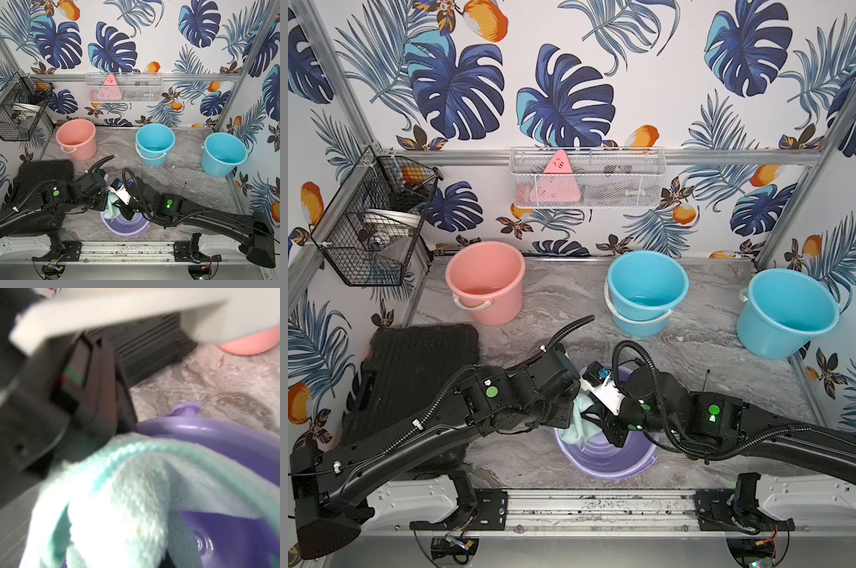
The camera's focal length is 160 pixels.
### camera to the mint-aqua cloth at 137,494 distance pls
0.05 m

### Under 0.14 m from the camera, pixel 52,532? Write 1 for yes and 0 for no.
1

### If I drew a straight line from pixel 143,366 to the mint-aqua cloth at 137,494, how long would it be?
0.38 m

### depth from camera for pixel 199,363
0.43 m

### distance from camera to pixel 195,389?
0.41 m

### Estimate depth: pixel 143,366.
0.40 m

### What is the distance between the camera and pixel 186,401?
0.40 m

### Depth to pixel 160,371, please.
0.44 m

